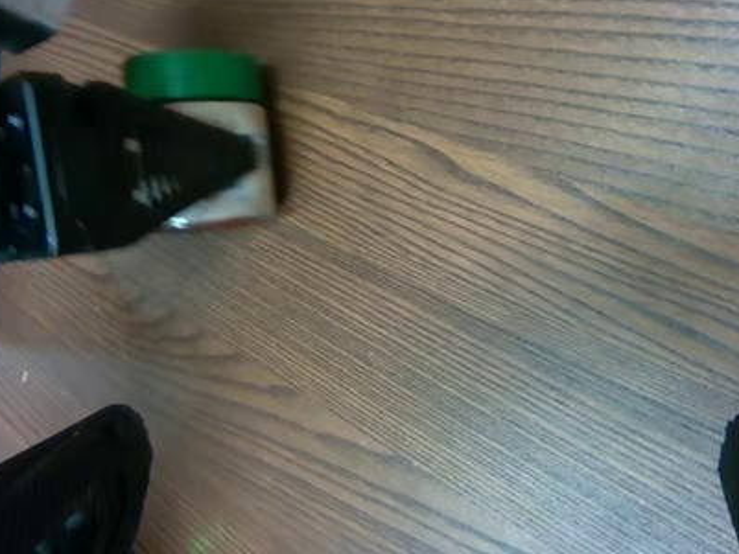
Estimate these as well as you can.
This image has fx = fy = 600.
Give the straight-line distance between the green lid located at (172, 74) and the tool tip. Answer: 25.4 centimeters
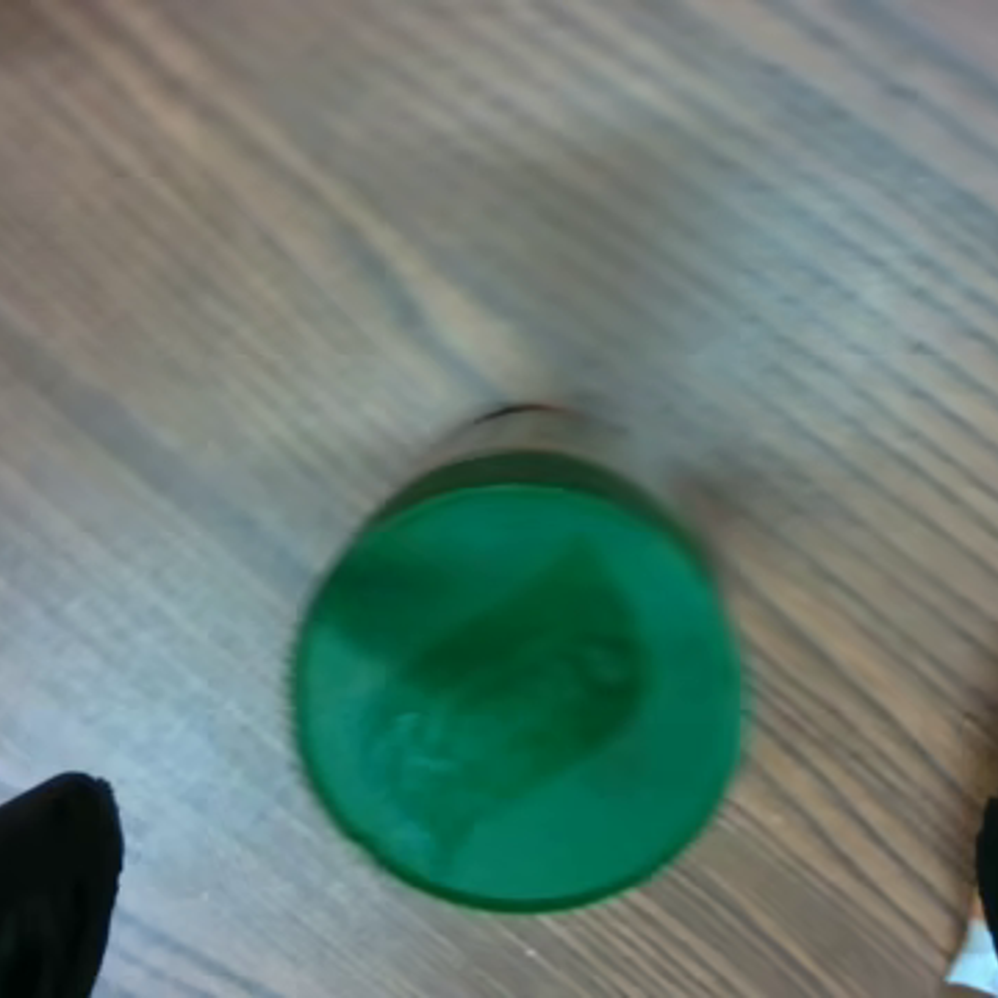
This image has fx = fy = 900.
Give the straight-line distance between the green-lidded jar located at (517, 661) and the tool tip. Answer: 2.9 centimeters
